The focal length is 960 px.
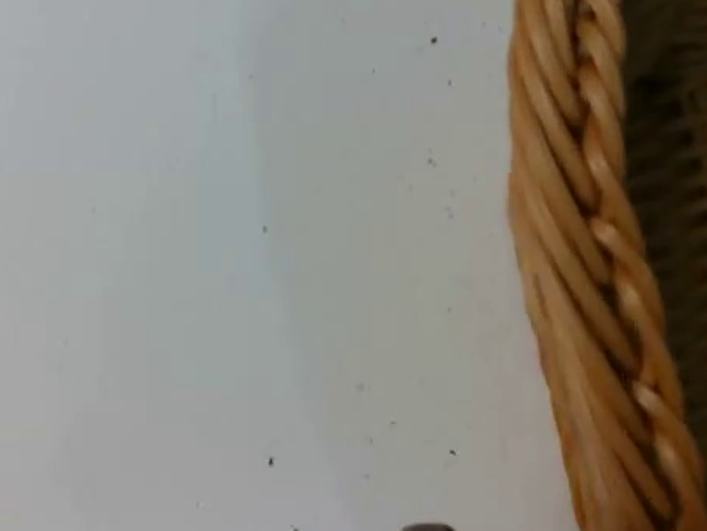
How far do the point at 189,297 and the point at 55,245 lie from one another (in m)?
0.03

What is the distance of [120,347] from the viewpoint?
0.579ft

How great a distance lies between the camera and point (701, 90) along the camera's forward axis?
19.5 centimetres

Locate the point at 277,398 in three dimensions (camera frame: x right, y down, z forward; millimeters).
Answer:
(-15, 26, 185)

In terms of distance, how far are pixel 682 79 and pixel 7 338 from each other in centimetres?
13.7

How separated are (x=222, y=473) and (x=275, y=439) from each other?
12mm

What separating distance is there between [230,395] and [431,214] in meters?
0.05

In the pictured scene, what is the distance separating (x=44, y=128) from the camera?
0.583 feet

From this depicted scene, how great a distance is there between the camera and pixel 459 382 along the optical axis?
0.20m

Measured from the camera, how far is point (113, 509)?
0.17m

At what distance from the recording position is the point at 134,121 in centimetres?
18.1

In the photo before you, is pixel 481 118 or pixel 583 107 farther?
pixel 481 118

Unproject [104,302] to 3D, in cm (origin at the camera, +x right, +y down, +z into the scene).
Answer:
(-4.6, 0.7, 17.6)

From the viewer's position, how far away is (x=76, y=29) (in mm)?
181

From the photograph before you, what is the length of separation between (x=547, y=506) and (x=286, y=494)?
0.180 feet

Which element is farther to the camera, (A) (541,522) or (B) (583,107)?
(A) (541,522)

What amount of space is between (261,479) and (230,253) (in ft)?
0.14

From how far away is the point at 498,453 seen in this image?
0.20 meters

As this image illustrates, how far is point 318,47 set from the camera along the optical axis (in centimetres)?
19.1

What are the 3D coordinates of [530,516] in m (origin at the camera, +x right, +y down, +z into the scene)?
(0.036, 0.052, 0.197)
